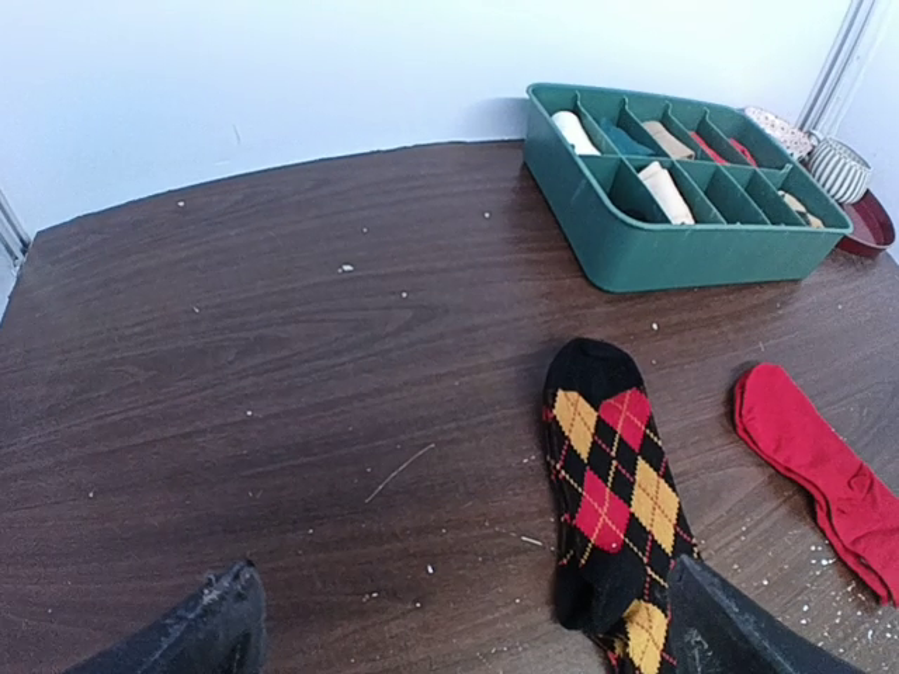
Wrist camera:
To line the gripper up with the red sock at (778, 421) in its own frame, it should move 24 centimetres right and 9 centimetres down.
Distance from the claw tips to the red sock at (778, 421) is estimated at 32 centimetres.
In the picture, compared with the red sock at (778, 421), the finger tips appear lower.
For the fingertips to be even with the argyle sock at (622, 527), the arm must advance 13 centimetres.
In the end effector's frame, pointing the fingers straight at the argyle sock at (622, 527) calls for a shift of 9 centimetres right and 11 centimetres down.
